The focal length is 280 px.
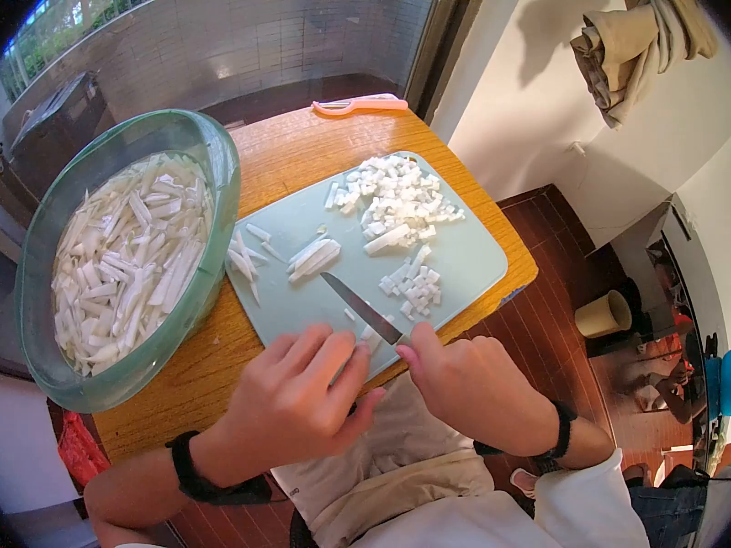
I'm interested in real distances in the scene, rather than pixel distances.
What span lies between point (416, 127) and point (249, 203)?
285 mm

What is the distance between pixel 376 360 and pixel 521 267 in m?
0.225

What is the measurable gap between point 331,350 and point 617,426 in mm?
1994

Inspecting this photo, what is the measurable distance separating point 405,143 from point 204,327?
35.6cm

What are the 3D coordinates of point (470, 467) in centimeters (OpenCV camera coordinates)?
(19.3, 35.8, 40.4)

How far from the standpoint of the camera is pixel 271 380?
16.7 cm

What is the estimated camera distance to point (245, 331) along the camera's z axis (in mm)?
253

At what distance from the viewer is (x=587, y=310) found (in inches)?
43.76

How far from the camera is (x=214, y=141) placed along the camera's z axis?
197 mm

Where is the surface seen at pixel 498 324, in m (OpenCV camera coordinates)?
(0.552, 0.205, 1.067)

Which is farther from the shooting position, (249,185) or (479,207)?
(479,207)

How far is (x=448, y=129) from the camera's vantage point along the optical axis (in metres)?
0.604

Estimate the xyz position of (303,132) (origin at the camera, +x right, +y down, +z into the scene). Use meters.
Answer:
(-0.090, -0.206, 0.365)

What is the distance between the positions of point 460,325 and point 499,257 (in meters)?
0.107

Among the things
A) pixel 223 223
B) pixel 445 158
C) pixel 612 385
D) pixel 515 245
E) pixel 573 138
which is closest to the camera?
pixel 223 223

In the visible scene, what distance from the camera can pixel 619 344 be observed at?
1173mm

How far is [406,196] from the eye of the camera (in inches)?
12.54

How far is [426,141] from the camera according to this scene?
1.284ft

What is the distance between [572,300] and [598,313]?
0.258m

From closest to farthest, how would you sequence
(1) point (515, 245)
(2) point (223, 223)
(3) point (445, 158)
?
(2) point (223, 223), (1) point (515, 245), (3) point (445, 158)

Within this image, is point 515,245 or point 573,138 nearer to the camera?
point 515,245

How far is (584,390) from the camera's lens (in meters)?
1.081
